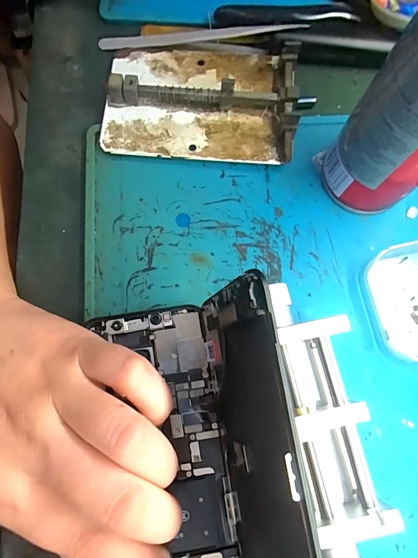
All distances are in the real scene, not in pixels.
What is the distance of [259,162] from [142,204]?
0.074 m

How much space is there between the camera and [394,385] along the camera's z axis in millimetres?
178

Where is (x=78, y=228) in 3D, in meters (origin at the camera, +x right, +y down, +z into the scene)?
(-0.078, -0.029, 0.192)

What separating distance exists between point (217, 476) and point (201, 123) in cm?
20.1

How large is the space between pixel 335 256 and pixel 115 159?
0.144 m

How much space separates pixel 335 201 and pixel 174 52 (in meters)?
0.141

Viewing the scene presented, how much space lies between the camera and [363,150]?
170mm

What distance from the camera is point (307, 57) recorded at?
22.9 centimetres

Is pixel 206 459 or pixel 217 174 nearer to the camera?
pixel 206 459

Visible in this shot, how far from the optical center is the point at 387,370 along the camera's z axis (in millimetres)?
180

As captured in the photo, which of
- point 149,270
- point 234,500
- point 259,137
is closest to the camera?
point 234,500

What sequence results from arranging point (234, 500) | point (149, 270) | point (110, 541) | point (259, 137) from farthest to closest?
point (259, 137)
point (149, 270)
point (234, 500)
point (110, 541)

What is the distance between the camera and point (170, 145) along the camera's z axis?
20.4 cm

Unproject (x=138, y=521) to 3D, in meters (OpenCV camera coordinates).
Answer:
(-0.025, 0.084, 0.103)

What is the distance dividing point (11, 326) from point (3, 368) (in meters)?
0.023

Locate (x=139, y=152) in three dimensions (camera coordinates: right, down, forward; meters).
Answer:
(-0.043, -0.075, 0.202)

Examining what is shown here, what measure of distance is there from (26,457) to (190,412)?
3.03 inches

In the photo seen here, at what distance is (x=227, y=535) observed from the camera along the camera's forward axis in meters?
0.147

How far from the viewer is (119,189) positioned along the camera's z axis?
19.8 centimetres

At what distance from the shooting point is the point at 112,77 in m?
0.200

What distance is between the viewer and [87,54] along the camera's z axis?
0.740 ft

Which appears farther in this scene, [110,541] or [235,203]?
[235,203]

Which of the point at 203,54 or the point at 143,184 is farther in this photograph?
the point at 203,54
